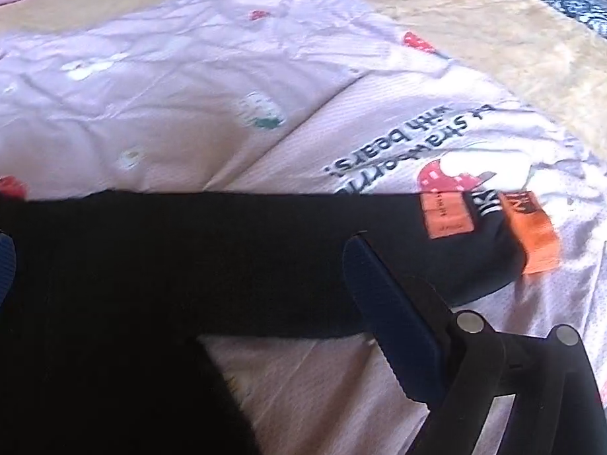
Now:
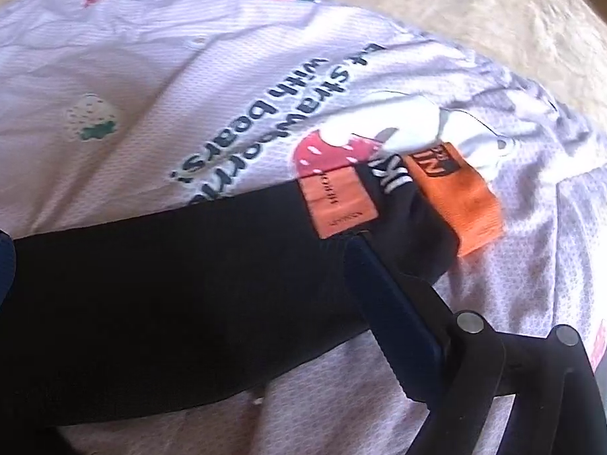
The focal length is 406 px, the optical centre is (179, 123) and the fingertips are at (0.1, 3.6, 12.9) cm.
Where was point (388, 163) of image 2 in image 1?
[486, 195]
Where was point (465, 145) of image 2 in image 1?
[544, 196]
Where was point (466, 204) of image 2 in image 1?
[536, 236]
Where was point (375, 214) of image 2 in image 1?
[472, 228]
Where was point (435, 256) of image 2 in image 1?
[508, 268]
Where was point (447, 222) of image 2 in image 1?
[521, 245]
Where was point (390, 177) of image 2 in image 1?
[486, 205]
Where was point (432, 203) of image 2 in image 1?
[513, 229]
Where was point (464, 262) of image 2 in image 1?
[527, 278]
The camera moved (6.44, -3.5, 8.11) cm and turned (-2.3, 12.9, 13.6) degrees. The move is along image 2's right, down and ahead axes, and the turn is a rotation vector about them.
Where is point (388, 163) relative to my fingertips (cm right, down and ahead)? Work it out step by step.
Same point in image 1: (486, 195)
Lens distortion: too large to triangulate
Depth by eye ≈ 26.3 cm
Right of the camera ≈ 15.1 cm
Down from the camera ≈ 2.9 cm
Offset = (right, down, depth) − fingertips = (15.1, 2.9, 26.3) − (0.1, 3.6, 12.9) = (15.0, -0.7, 13.4) cm
Between the fingers? no
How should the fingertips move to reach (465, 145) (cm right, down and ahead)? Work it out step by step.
Same point in image 1: (544, 196)
Lens distortion: too large to triangulate
Depth by eye ≈ 25.4 cm
Right of the camera ≈ 22.0 cm
Down from the camera ≈ 1.7 cm
Offset = (right, down, depth) − fingertips = (22.0, 1.7, 25.4) − (0.1, 3.6, 12.9) = (21.9, -1.9, 12.5) cm
Between the fingers? no
